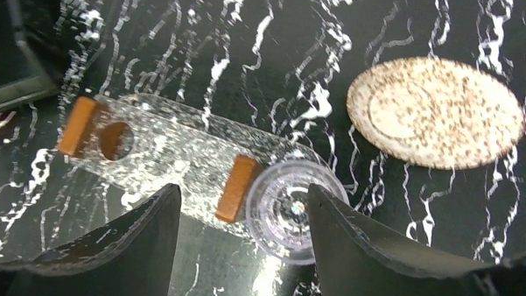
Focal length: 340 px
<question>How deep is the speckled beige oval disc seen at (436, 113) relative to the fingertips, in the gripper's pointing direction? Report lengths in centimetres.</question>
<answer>17.7 centimetres</answer>
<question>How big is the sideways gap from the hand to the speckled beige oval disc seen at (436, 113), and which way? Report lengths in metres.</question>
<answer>Right 0.199 metres</answer>
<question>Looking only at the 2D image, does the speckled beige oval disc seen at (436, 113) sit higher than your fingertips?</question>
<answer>Yes</answer>
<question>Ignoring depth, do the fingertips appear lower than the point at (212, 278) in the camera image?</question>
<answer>No</answer>
